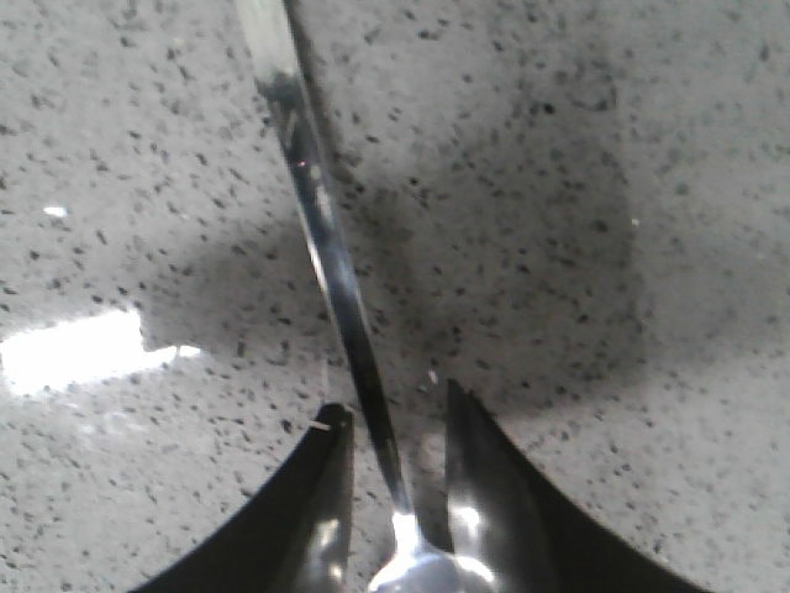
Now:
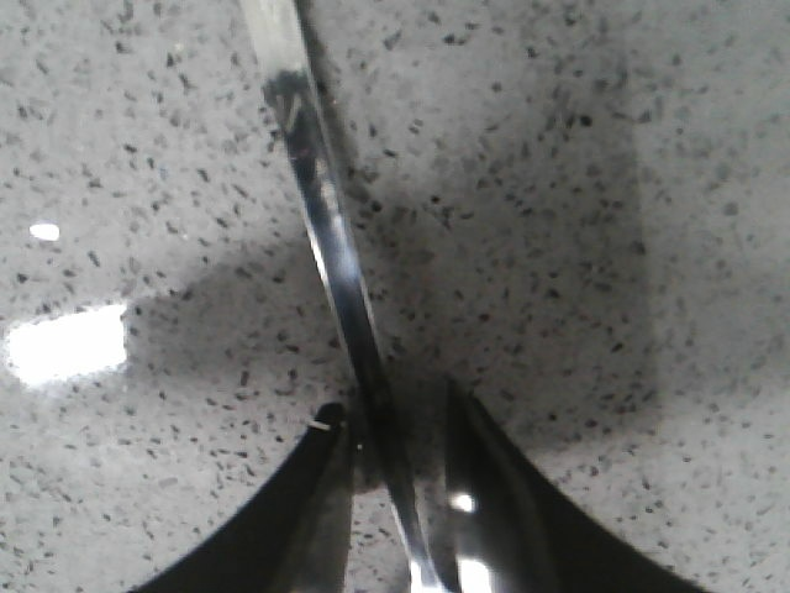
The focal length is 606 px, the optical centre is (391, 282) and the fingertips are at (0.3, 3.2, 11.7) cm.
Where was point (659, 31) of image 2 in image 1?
[612, 27]
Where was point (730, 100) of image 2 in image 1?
[677, 90]
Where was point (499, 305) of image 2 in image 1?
[474, 280]
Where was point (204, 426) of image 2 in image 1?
[203, 395]
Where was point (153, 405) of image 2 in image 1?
[156, 375]
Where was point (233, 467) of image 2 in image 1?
[231, 434]
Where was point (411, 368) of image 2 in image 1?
[394, 340]
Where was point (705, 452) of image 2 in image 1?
[666, 417]
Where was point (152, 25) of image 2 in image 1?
[154, 21]
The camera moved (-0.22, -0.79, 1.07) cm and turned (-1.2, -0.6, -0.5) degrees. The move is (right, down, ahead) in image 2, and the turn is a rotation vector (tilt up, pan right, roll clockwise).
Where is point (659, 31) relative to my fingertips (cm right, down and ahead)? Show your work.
In image 1: (612, 27)
Lens distortion: small
Corrected for the turn = (612, 27) rotated by (1.2, 0.6, 0.5) degrees = (624, 13)
Parallax in x = 624 - 659 = -35 px
Pixels from centre = 624 - 391 = 233 px
Depth = (focal length * move right - pixels from centre * move ahead) / parallax = (606 * (-0.22) - 233 * 1.07) / (-35) = (-133.32 - 249.31) / (-35) = -382.63 / (-35) = 10.9 cm
Right of the camera = (x - centre x) * depth / focal length = (659 - 391) * 10.9 / 606 = 4.8 cm
Down from the camera = (y - centre y) * depth / focal length = (31 - 282) * 10.9 / 606 = -4.5 cm
Offset = (right, down, depth) - fingertips = (4.8, -4.5, 10.9) - (0.3, 3.2, 11.7) = (4.5, -7.7, -0.8) cm
Between the fingers? no
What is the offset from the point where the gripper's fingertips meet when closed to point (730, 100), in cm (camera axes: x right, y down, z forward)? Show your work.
In image 1: (677, 90)
Lens distortion: small
Corrected for the turn = (677, 90) rotated by (1.2, 0.6, 0.5) degrees = (689, 77)
Parallax in x = 689 - 730 = -41 px
Pixels from centre = 689 - 391 = 298 px
Depth = (focal length * move right - pixels from centre * move ahead) / parallax = (606 * (-0.22) - 298 * 1.07) / (-41) = (-133.32 - 318.86) / (-41) = -452.18 / (-41) = 11.0 cm
Right of the camera = (x - centre x) * depth / focal length = (730 - 391) * 11.0 / 606 = 6.2 cm
Down from the camera = (y - centre y) * depth / focal length = (100 - 282) * 11.0 / 606 = -3.3 cm
Offset = (right, down, depth) - fingertips = (6.2, -3.3, 11.0) - (0.3, 3.2, 11.7) = (5.9, -6.5, -0.7) cm
Between the fingers? no
